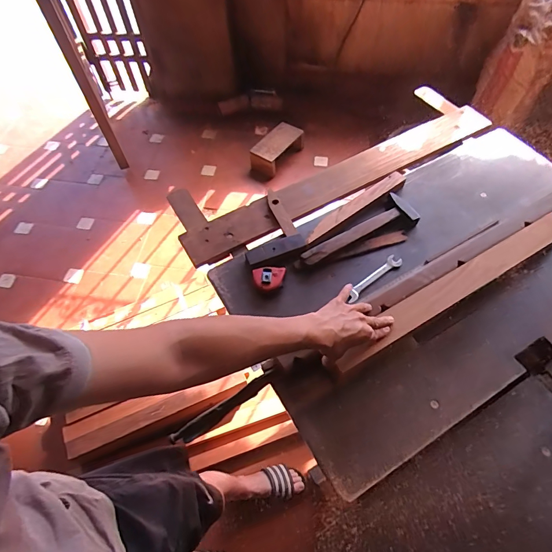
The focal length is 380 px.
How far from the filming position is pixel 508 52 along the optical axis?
1746mm

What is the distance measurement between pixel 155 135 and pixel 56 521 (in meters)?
1.99

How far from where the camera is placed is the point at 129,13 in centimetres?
187.4

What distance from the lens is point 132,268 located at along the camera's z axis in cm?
172.4

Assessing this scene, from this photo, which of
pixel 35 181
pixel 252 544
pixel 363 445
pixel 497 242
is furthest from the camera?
pixel 35 181

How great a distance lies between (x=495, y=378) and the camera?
2.163 ft

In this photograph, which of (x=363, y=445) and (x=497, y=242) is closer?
(x=363, y=445)

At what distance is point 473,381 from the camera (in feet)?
2.16

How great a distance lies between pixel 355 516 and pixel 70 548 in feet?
1.25

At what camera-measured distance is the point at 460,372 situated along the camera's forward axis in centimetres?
66.8

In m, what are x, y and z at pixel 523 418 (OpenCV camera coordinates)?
(0.432, 0.248, 0.655)

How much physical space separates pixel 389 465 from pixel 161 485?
1.240 feet

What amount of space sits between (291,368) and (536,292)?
19.78 inches

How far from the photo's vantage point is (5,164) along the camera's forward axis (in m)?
2.03

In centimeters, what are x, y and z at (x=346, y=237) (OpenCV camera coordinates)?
(15.1, -8.2, 79.8)

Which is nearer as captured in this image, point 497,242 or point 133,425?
point 497,242

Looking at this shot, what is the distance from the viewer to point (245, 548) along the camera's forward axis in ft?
3.85

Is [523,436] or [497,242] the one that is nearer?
[523,436]

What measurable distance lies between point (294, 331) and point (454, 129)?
83.0 centimetres

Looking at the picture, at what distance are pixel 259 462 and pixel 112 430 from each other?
1.646ft

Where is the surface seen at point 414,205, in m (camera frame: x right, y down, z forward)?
(0.323, -0.166, 0.878)

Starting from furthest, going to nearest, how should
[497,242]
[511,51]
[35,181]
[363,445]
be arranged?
[35,181] → [511,51] → [497,242] → [363,445]

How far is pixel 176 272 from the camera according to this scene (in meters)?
1.70
